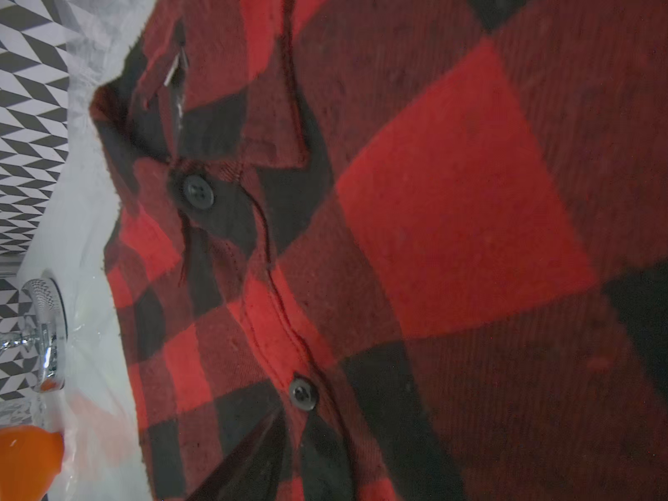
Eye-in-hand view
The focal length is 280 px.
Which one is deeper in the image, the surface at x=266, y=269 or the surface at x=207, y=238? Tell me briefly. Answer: It's the surface at x=207, y=238.
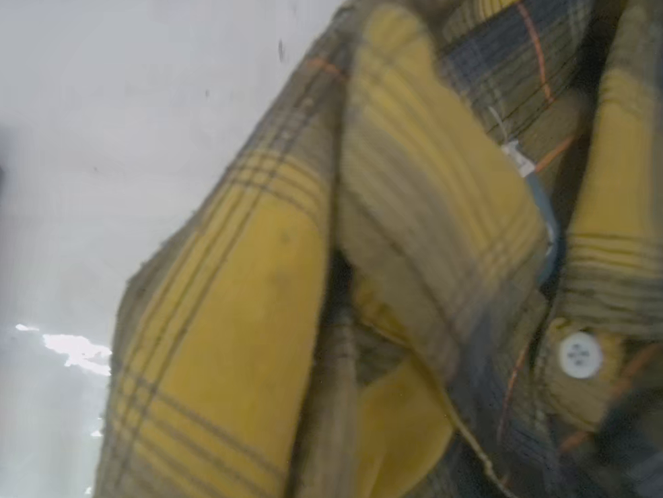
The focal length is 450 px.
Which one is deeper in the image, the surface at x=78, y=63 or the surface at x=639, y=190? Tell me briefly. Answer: It's the surface at x=78, y=63.
